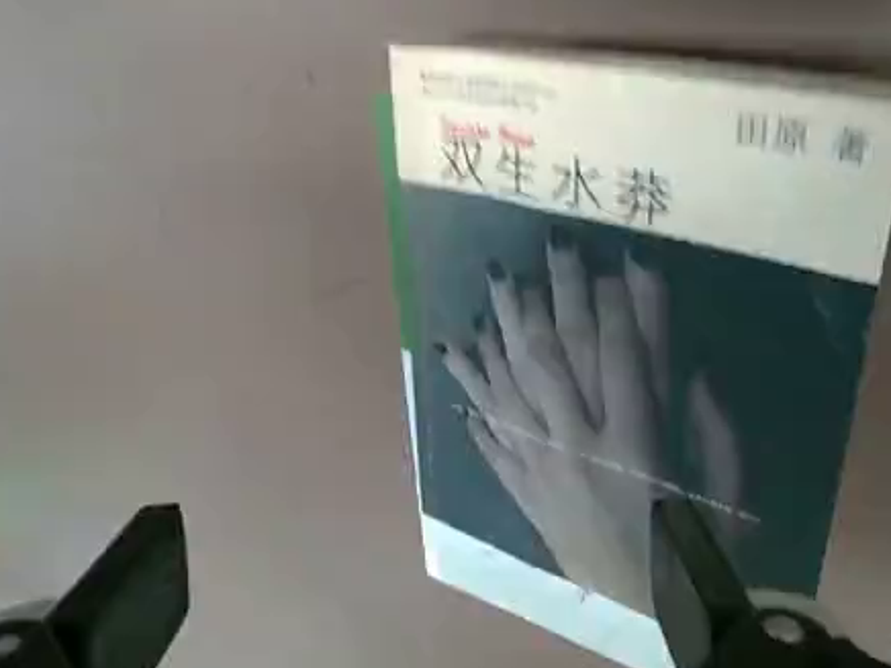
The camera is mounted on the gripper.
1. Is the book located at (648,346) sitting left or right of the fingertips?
Right
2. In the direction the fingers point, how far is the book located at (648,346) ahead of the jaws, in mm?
109 mm
